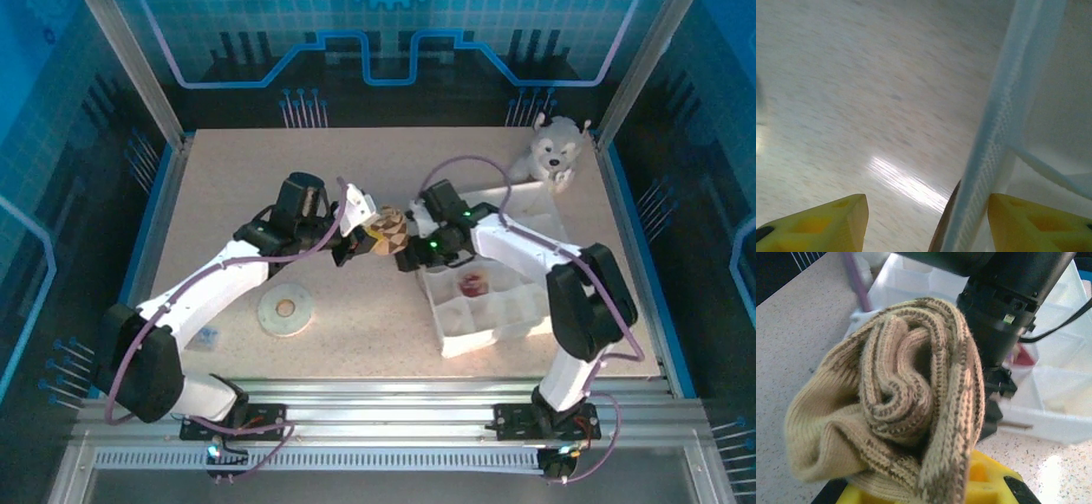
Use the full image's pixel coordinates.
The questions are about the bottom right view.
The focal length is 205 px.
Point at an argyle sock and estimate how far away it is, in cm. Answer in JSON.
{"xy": [897, 404], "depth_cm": 5.6}
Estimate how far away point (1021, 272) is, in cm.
12.3
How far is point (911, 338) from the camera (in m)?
0.065
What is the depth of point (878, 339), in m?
0.065
